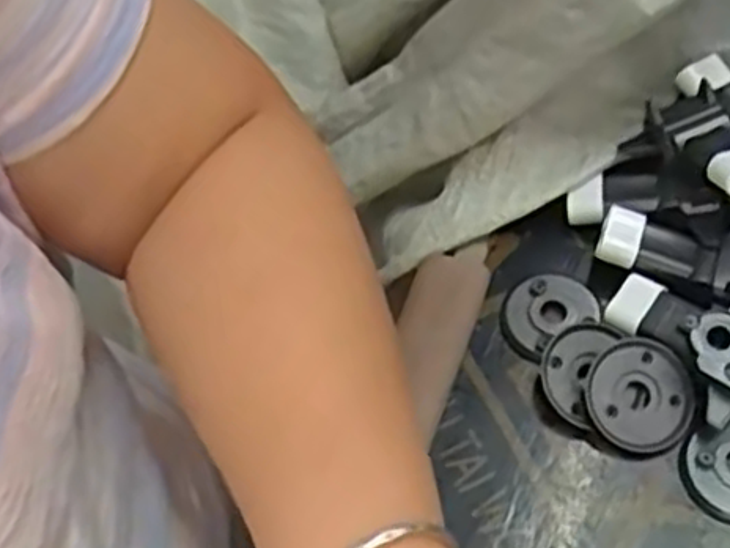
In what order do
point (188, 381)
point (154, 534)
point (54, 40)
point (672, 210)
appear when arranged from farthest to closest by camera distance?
point (672, 210) → point (154, 534) → point (188, 381) → point (54, 40)

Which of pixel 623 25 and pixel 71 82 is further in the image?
pixel 623 25

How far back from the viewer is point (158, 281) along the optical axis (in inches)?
12.35

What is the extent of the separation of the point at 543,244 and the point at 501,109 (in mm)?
63

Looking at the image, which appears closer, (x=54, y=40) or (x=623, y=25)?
(x=54, y=40)

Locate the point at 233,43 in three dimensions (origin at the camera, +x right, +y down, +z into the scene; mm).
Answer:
(-45, -80, 340)

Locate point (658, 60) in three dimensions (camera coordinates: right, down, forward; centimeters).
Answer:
(13.7, -9.9, 44.0)

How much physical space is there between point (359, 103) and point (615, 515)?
235 mm

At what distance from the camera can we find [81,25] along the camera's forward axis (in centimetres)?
27.6

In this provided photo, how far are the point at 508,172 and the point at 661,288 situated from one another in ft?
0.274

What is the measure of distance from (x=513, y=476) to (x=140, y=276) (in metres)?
0.155

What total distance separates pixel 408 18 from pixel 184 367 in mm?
469

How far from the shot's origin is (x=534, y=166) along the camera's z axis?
41.8 cm

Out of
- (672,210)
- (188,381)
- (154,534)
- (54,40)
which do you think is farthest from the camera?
(672,210)

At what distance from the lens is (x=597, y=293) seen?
40.0 centimetres

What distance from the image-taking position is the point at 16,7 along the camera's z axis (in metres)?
0.259

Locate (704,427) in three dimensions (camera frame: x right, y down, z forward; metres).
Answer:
(0.131, 0.059, 0.365)

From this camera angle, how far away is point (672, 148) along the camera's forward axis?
0.400 m

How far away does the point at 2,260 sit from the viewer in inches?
11.21

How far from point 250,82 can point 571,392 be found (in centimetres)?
16.9

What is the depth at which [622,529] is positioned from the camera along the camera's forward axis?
350 mm

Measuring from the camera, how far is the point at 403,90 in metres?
0.453

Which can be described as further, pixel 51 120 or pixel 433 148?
pixel 433 148
